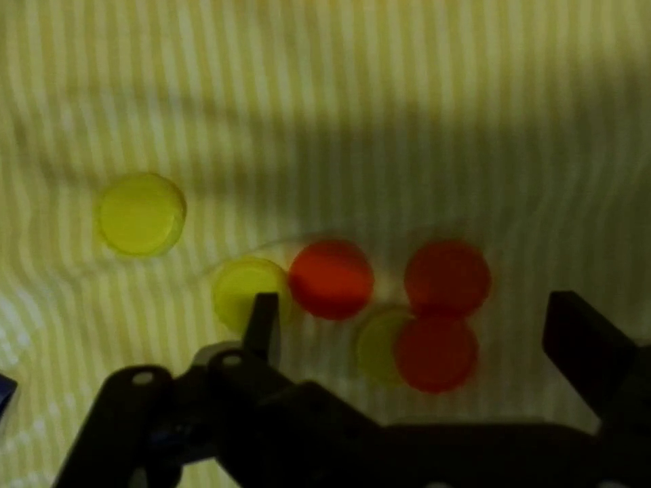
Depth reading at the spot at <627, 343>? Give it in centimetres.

about 12.6 cm

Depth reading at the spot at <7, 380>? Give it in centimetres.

about 21.4 cm

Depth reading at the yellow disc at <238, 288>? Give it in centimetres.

about 19.3 cm

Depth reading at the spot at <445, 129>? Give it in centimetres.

about 17.8 cm

